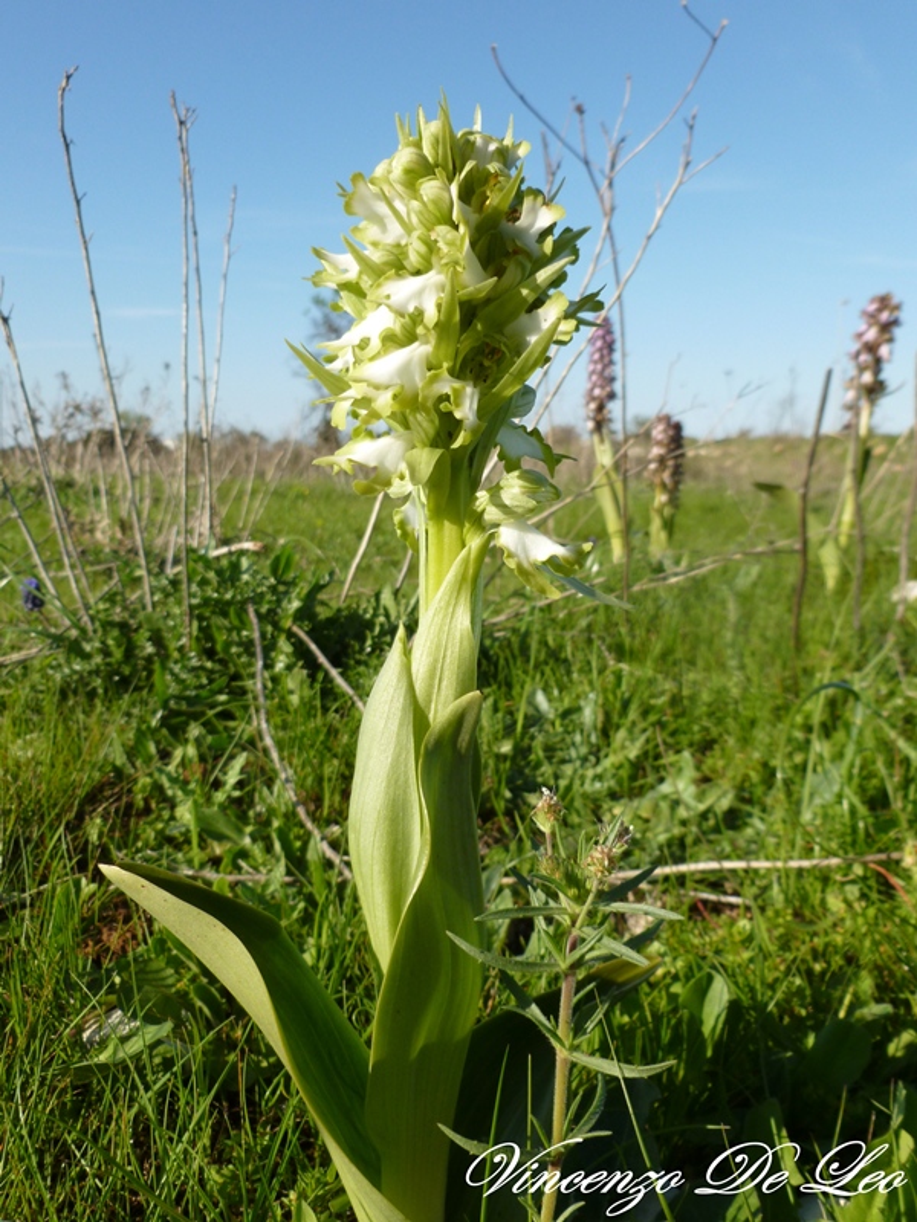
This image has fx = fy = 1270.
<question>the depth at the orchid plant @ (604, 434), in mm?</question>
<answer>1892mm</answer>
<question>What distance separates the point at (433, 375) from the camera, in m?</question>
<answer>0.572m</answer>
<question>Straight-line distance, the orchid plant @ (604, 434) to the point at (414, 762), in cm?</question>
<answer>139.1cm</answer>
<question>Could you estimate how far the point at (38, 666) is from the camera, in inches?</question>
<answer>41.8in</answer>
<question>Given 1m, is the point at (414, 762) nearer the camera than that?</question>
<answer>Yes</answer>
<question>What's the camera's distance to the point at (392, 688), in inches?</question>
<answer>22.1in</answer>
